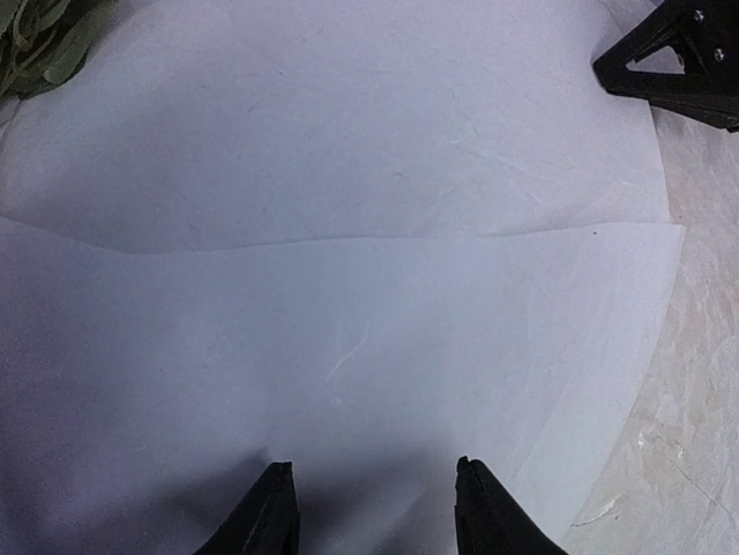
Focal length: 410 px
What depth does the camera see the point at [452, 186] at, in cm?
13.4 centimeters
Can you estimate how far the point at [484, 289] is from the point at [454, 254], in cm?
1.4 centimeters
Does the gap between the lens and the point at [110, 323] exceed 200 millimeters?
no
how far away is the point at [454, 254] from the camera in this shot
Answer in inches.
4.9 inches
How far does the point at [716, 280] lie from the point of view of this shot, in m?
0.159 meters
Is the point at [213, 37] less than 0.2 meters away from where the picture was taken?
yes
